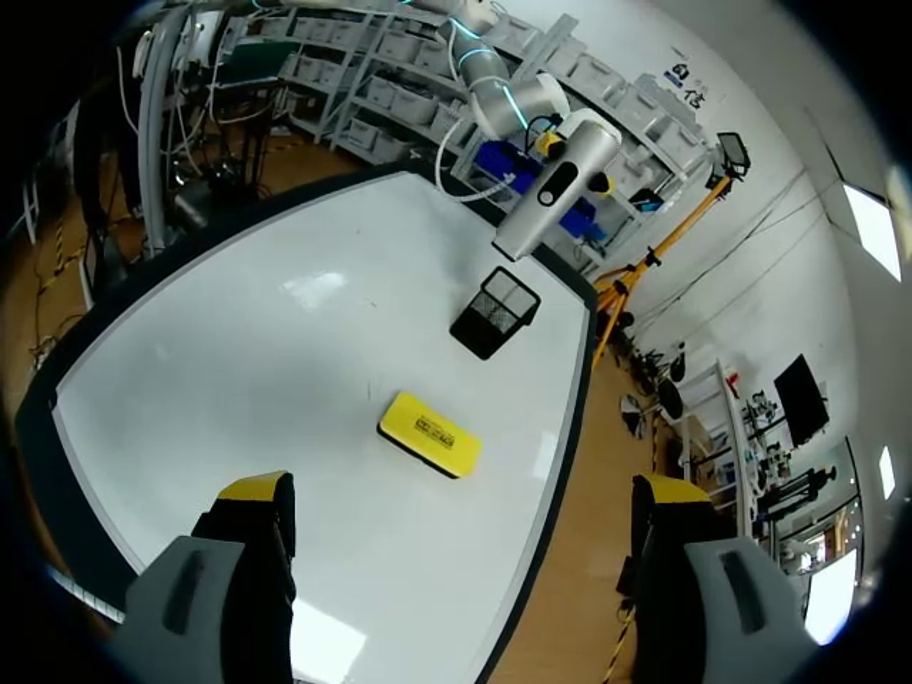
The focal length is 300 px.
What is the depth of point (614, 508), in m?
1.418
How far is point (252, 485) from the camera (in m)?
0.071
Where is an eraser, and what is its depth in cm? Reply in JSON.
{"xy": [429, 435], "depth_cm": 30.5}
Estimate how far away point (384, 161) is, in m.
1.965
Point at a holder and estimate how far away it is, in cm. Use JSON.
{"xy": [495, 315], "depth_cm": 38.1}
